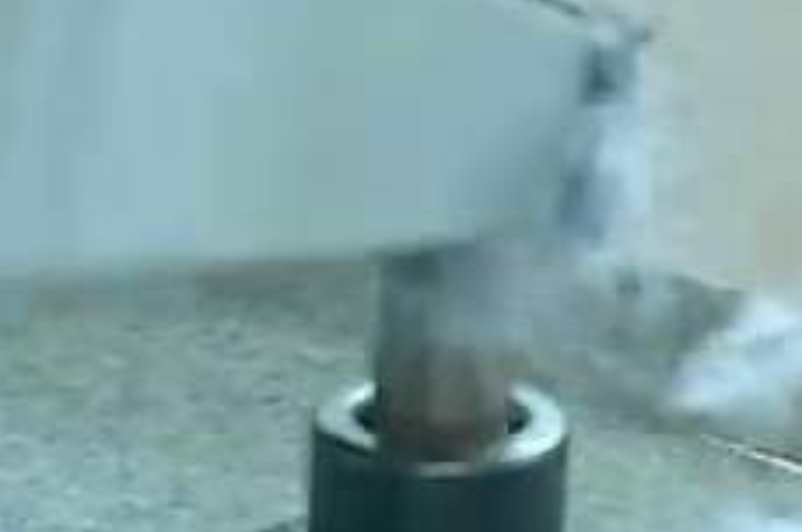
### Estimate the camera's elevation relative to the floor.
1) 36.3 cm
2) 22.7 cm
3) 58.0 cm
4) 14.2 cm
2

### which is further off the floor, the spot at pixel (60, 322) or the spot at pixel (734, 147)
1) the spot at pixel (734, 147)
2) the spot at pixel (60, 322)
1

